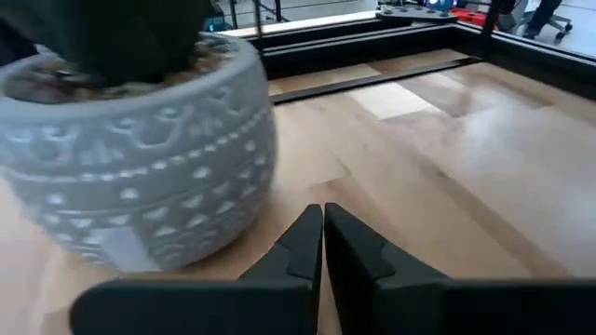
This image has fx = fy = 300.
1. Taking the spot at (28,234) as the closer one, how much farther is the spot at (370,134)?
Roughly 5.2 centimetres.
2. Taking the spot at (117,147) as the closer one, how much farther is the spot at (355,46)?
Roughly 20.9 centimetres.
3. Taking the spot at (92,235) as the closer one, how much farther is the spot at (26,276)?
Roughly 3.1 centimetres.
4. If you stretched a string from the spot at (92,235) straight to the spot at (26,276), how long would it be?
Roughly 6.0 centimetres.
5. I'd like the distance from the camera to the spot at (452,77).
Roughly 25.1 centimetres.
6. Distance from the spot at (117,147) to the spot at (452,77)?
Roughly 25.9 centimetres.
